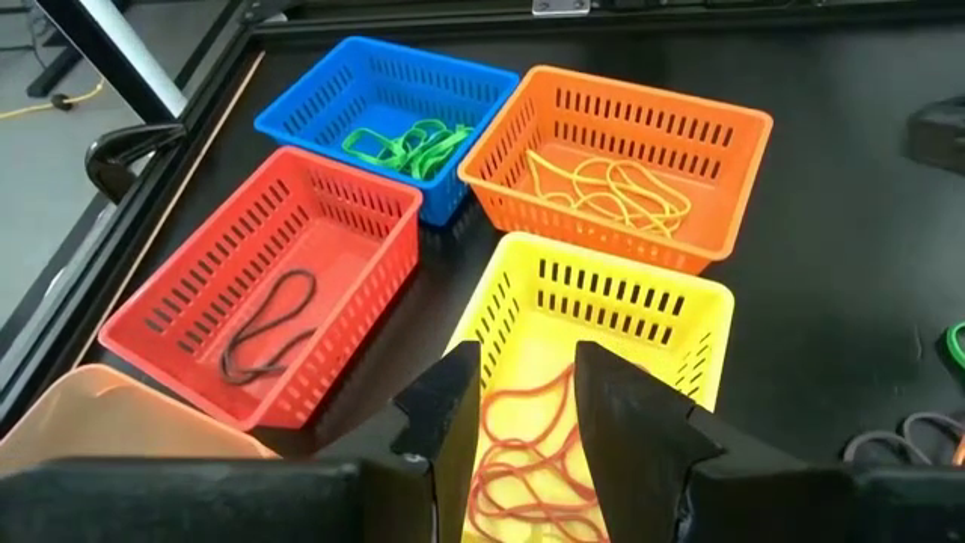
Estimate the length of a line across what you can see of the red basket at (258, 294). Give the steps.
Physical span ≈ 11.7 cm
Edge pixels: (200, 226), (362, 340)
Span in pixels = √((362 − 200)² + (340 − 226)²) = 198 px
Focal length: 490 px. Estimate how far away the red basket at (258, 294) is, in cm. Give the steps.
Distance = focal length × physical span ÷ span in pixels = 490 × 11.7 ÷ 198 = 29.0 cm
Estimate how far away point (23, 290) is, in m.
1.46
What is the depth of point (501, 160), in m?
0.32
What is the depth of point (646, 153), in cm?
33.0
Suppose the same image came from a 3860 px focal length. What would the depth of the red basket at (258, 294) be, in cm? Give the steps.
Distance = focal length × physical span ÷ span in pixels = 3860 × 11.7 ÷ 198 = 228.1 cm
